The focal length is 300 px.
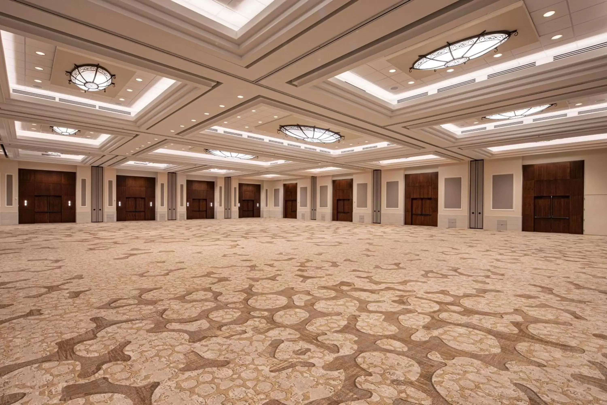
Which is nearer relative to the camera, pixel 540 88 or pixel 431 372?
pixel 431 372

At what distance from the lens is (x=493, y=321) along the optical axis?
2.99m

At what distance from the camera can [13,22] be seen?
4.22m

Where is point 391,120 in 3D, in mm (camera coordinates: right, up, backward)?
(2626, 2451, -8891)

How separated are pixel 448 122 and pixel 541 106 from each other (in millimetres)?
2540

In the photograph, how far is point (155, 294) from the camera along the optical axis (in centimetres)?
376

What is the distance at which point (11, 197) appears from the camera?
16.6 m

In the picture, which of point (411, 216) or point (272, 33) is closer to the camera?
point (272, 33)

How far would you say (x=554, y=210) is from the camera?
1368cm

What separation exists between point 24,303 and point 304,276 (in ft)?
11.4

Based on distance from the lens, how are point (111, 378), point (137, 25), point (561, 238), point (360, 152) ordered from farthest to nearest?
point (360, 152) > point (561, 238) > point (137, 25) > point (111, 378)

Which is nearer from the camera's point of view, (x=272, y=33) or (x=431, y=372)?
(x=431, y=372)

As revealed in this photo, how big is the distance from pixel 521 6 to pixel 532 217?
42.6ft

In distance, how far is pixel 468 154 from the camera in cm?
1412

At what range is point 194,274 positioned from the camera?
4.84 m

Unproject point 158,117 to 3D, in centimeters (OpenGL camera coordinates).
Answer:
(-434, 252, -891)

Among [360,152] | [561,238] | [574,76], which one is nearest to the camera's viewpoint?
[574,76]

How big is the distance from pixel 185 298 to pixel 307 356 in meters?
1.98

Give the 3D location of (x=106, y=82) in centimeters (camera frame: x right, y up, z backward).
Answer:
(-469, 286, -709)

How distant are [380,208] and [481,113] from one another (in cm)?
1211

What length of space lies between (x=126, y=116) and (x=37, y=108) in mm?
2147

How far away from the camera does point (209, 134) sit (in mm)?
11609

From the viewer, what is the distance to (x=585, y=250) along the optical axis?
7977 millimetres
